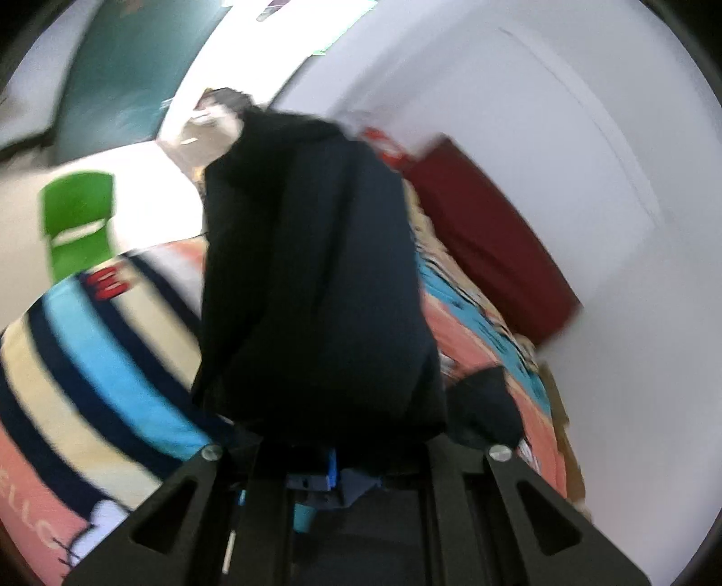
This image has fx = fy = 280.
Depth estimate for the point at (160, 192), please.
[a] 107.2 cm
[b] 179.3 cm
a
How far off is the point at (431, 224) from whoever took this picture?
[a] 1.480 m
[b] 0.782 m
a
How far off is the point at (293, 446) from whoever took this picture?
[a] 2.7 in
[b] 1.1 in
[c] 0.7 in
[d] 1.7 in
a
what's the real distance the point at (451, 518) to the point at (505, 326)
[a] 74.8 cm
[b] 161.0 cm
b
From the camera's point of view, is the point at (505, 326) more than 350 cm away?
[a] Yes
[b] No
b
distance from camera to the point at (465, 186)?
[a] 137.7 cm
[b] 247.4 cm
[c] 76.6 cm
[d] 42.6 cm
a
